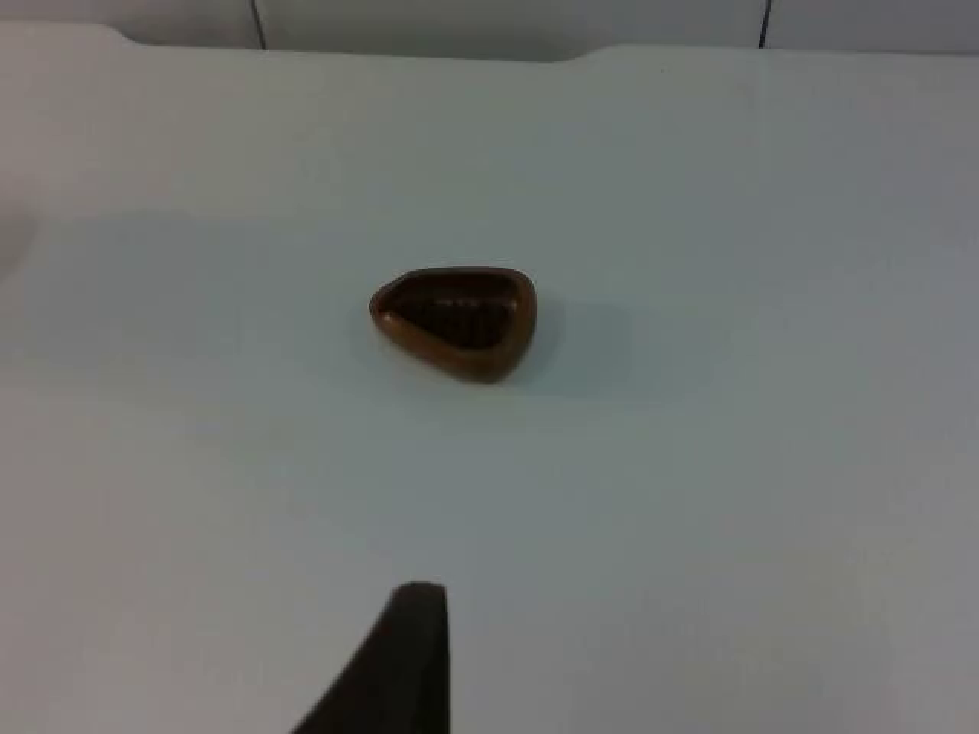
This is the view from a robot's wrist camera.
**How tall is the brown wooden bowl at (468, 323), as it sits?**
The brown wooden bowl at (468, 323) stands 25 millimetres high.

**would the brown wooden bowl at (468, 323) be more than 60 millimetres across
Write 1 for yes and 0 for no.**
1

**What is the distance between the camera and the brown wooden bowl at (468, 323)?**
The brown wooden bowl at (468, 323) lies at roughly 526 millimetres from the camera.

